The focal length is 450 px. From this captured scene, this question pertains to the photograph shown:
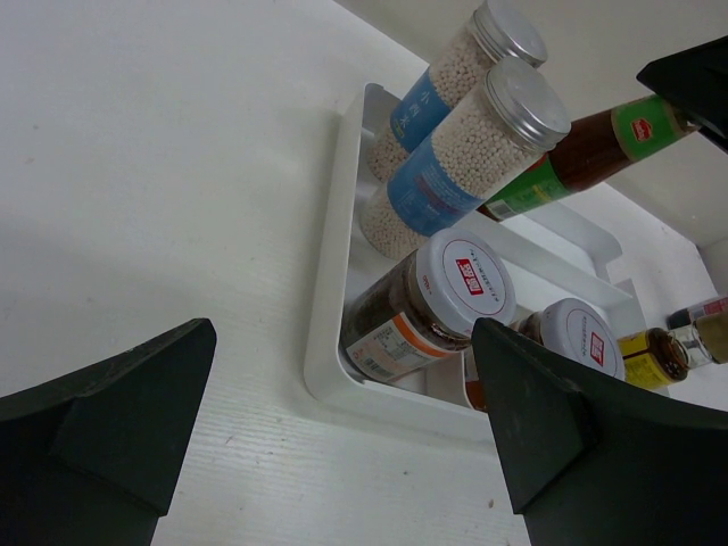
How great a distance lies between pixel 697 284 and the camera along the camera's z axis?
2.269 ft

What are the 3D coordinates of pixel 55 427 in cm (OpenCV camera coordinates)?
(-5.1, 2.5, 7.5)

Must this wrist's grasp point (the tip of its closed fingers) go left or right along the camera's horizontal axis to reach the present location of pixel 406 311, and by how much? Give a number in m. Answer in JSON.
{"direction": "right", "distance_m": 0.031}

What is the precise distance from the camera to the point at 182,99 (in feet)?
1.025

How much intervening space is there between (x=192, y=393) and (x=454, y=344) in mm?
140

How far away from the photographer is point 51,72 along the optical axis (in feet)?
0.881

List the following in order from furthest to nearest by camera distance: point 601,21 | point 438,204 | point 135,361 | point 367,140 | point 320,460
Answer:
point 601,21, point 367,140, point 438,204, point 320,460, point 135,361

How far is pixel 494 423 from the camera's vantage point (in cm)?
12.7

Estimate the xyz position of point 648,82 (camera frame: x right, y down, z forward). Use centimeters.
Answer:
(18.7, -12.6, 28.0)

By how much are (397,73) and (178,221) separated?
33.5 cm

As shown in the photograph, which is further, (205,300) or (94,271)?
(205,300)

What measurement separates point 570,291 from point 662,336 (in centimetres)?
18.3

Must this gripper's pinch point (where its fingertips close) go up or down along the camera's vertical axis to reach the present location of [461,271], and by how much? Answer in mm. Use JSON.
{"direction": "up", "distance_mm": 21}

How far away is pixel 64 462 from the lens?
0.254 feet

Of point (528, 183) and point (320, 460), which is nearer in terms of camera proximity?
point (320, 460)

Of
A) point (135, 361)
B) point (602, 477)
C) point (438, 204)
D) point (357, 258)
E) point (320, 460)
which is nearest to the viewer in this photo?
point (602, 477)

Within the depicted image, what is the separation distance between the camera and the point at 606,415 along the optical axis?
0.224ft

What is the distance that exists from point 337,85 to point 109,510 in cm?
40.3

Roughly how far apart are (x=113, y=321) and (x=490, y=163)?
0.224 metres

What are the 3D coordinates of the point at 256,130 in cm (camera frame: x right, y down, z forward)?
(-7.5, -11.4, 33.6)

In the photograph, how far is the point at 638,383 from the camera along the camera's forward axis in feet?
0.960

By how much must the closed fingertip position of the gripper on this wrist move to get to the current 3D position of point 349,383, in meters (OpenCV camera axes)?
(0.002, 0.037, 0.080)

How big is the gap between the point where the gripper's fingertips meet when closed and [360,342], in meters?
0.117

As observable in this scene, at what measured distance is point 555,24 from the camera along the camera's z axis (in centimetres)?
52.3

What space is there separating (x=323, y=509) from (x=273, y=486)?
0.031m

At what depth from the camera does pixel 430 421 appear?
27.1 centimetres

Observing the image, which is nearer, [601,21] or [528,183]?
[528,183]
